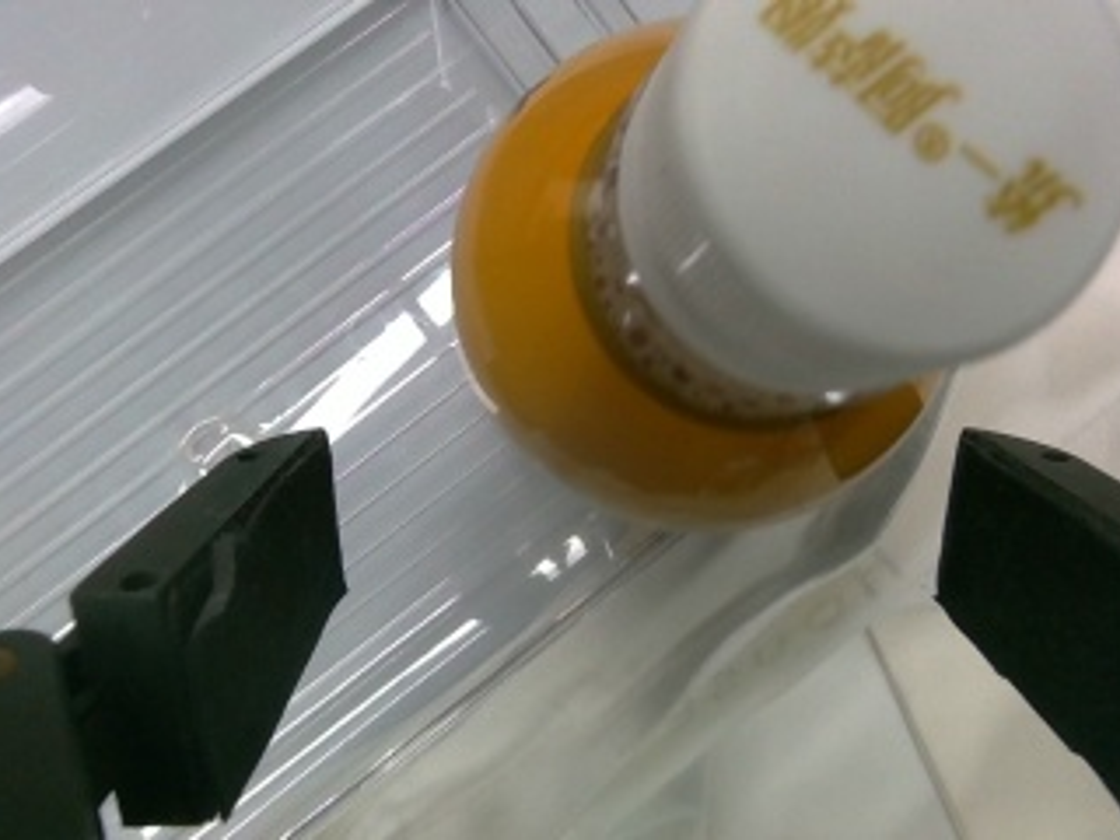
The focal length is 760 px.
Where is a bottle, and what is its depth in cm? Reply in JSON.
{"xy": [796, 197], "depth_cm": 5.8}
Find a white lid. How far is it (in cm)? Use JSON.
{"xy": [880, 152], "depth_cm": 5.7}
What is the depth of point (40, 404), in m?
0.201
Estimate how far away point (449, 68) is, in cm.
21.2
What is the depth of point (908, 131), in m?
0.057
